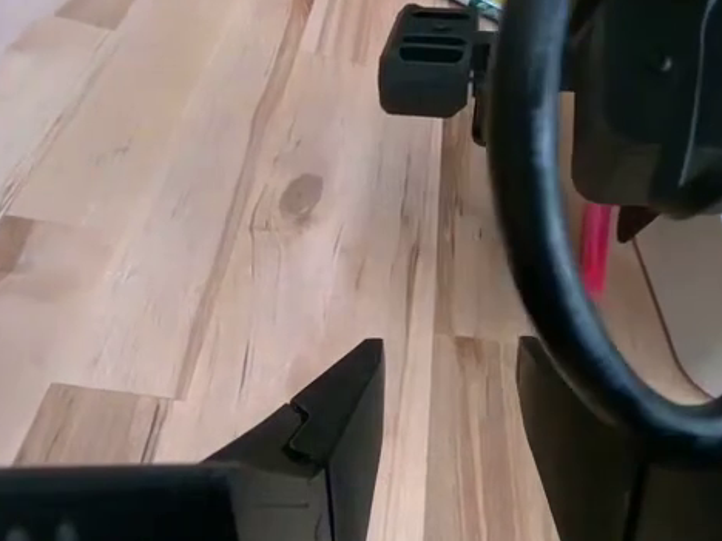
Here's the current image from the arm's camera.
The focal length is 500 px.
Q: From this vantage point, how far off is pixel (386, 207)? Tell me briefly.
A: The range from the camera to pixel (386, 207) is 0.240m.
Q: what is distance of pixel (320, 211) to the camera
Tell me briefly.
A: Pixel (320, 211) lies at roughly 0.233m from the camera.
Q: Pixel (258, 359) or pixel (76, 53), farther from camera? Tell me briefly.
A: In this photo, of pixel (258, 359) and pixel (76, 53), the more distant one is pixel (76, 53).
